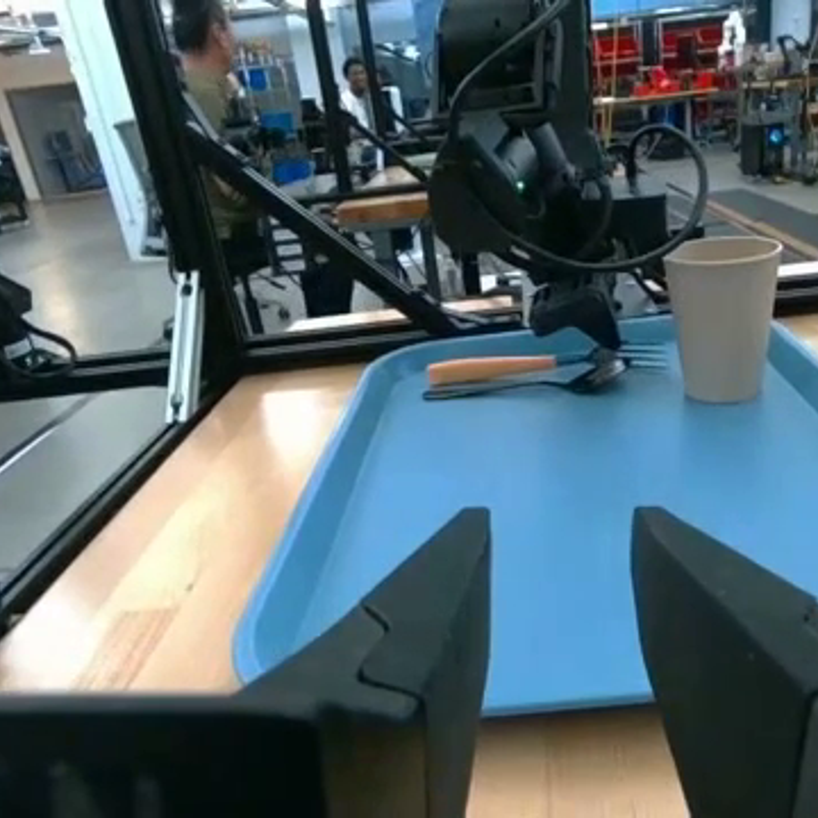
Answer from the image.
Which side of the frame, left or right, is free of the tray near (x=791, y=469)?
Answer:
Left
Suppose the cup and a cup placed at the exact middle of the image trade positions. Which way does the cup travel, right or left?
Answer:
Left
Does dragging the cup rightward take it away from the middle of the image?
Answer:
Yes
